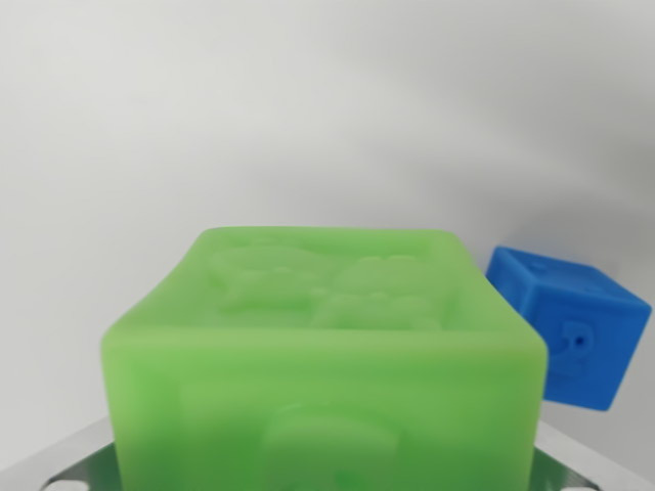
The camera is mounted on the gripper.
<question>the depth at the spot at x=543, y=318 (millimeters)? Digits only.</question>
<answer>226</answer>
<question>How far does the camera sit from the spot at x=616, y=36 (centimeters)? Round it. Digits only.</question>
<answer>24</answer>
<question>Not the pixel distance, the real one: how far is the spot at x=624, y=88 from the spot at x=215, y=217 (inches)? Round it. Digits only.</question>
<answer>8</answer>
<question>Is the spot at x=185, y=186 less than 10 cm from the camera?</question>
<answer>No</answer>
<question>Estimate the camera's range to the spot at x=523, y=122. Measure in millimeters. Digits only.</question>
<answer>252</answer>
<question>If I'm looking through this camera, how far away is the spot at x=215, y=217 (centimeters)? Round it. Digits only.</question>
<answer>26</answer>
